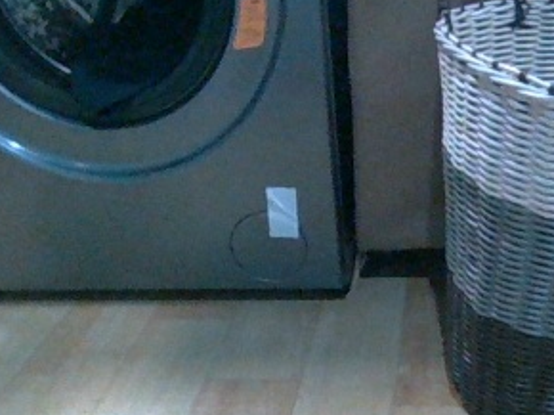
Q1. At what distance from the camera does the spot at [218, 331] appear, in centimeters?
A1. Approximately 109.7 cm.

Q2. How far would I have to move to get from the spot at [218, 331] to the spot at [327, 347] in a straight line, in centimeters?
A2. Approximately 16.2 cm.

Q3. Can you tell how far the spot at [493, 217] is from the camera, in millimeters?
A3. Approximately 730 mm.

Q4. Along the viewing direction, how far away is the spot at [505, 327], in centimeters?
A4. Approximately 76.3 cm.

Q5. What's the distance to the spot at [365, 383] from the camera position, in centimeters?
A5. Approximately 96.5 cm.

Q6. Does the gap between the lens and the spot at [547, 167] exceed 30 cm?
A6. Yes.

